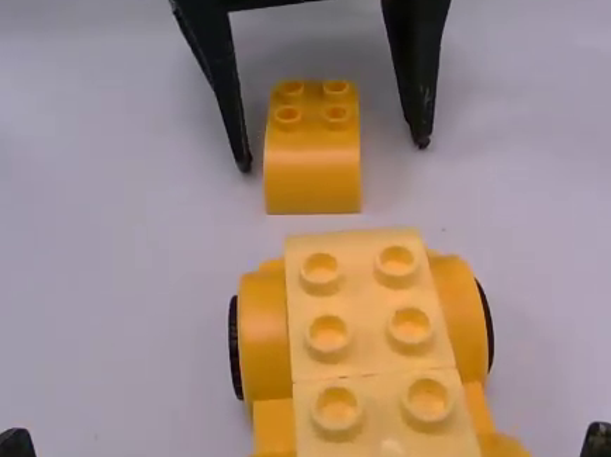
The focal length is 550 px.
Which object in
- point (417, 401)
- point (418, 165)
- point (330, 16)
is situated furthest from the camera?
point (330, 16)

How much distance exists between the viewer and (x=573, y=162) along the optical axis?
0.20 m

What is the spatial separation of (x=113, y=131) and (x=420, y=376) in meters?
0.17

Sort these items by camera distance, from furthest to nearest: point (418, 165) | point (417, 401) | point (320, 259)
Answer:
point (418, 165) → point (320, 259) → point (417, 401)

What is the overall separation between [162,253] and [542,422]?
0.399 ft

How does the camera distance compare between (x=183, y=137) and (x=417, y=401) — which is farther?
(x=183, y=137)

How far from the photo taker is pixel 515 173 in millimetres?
198

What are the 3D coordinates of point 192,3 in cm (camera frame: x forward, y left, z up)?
(17.7, 3.6, 7.1)

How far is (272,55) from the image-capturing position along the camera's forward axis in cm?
26.2

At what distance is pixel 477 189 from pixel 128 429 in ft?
0.44

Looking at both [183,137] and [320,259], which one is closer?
[320,259]

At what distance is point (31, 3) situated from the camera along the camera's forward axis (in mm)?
314

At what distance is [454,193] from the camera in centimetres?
19.3

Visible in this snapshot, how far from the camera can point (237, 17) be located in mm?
290

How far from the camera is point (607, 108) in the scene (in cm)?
22.1

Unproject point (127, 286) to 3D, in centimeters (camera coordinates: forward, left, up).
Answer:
(17.1, 5.5, -1.8)

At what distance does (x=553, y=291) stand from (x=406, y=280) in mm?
70

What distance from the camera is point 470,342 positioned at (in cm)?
12.1

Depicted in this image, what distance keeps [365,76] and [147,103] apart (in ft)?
0.31

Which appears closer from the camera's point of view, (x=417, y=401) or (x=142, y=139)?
(x=417, y=401)

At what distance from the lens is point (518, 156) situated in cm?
20.4

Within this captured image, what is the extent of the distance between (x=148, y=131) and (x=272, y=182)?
7.2cm

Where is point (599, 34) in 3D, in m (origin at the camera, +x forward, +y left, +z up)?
(0.261, -0.138, 0.091)
